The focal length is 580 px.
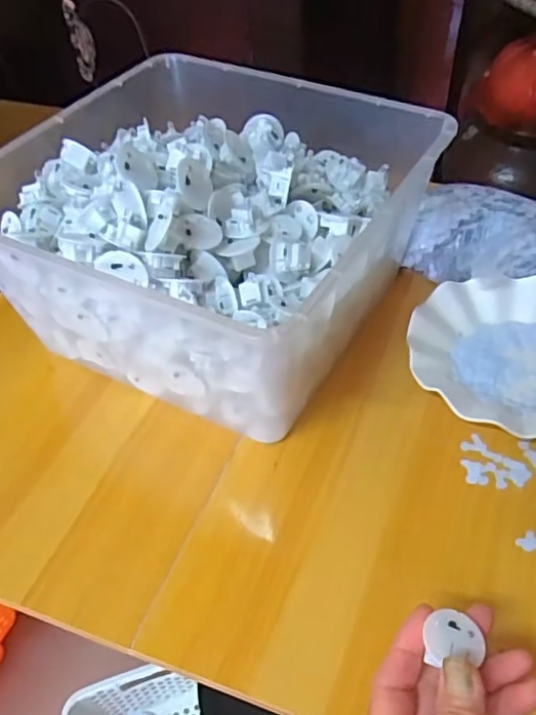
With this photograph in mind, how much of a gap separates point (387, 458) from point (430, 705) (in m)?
0.191

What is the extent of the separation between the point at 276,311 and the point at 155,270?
8.1cm

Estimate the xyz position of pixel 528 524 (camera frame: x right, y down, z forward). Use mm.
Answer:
(188, 125, 384)

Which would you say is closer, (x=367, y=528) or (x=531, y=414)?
(x=367, y=528)

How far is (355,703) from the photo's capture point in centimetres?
30.8

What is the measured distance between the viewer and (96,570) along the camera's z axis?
39.7cm

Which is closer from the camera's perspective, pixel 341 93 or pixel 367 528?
pixel 367 528

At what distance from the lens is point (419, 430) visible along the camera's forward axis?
450 millimetres

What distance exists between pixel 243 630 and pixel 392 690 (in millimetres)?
111

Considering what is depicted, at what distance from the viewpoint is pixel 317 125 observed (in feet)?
1.861

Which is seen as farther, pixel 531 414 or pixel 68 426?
pixel 68 426

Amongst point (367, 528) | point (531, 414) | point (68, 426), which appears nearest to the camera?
point (367, 528)

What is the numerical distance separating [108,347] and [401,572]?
27.2cm

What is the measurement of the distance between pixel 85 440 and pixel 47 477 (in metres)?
0.045

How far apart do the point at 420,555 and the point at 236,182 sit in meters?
0.308

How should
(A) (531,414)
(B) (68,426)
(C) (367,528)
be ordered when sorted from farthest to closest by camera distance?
(B) (68,426) → (A) (531,414) → (C) (367,528)

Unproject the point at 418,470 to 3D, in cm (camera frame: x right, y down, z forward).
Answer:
(11.7, 9.3, 42.3)

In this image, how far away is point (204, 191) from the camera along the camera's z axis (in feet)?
1.434

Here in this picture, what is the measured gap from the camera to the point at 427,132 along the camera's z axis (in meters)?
0.521

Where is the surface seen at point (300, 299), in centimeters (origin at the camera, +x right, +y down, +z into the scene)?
(2.5, -3.1, 40.7)

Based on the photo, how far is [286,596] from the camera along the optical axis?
14.14 inches

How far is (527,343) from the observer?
50.8cm

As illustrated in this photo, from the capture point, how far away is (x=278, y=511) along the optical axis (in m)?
0.405
